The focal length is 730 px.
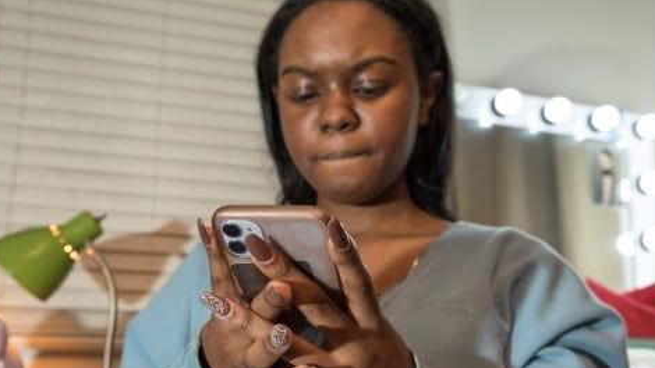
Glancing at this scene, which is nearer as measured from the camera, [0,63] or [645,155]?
[0,63]

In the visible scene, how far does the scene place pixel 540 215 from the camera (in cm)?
165

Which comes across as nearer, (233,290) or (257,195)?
(233,290)

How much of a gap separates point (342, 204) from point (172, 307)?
0.19 m

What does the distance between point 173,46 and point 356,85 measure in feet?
3.05

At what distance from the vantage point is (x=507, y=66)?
176 cm

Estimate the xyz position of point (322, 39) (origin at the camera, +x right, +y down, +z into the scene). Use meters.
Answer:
(0.00, -0.13, 0.65)

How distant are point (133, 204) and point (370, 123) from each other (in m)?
0.87

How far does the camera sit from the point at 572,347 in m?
0.60

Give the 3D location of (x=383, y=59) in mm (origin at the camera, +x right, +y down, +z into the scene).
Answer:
(49, -109, 645)

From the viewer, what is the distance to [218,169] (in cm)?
148

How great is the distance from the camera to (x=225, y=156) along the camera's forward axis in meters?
1.49

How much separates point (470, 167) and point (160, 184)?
68 cm

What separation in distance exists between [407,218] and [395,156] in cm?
9

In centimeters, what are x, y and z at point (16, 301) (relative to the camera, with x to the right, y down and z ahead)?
(-55, 21, 128)

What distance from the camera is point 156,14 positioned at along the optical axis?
1.48 m

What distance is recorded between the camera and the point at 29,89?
1.35 metres

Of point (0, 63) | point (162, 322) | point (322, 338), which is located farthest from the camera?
point (0, 63)

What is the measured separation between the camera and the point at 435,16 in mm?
757

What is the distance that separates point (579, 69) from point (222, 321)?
63.3 inches

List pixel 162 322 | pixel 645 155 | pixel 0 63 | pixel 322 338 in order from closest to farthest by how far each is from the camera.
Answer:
pixel 322 338
pixel 162 322
pixel 0 63
pixel 645 155

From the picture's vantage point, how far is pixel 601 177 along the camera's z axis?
5.83 ft

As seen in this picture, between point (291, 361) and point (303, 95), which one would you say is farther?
point (303, 95)
